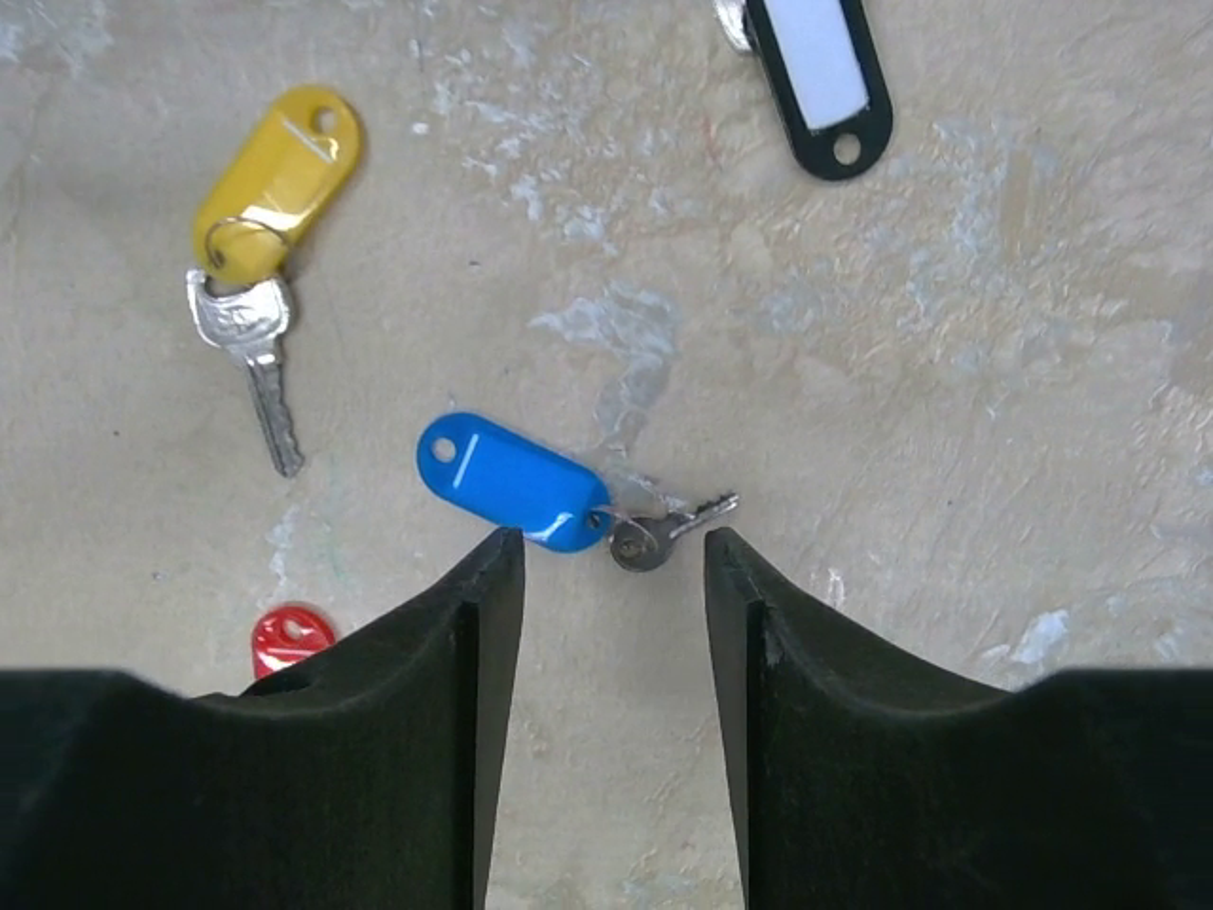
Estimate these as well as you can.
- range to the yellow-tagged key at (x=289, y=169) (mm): 164
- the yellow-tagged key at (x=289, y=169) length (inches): 2
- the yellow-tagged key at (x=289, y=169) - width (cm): 2
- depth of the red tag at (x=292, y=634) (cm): 19
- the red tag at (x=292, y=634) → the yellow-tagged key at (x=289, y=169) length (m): 0.11
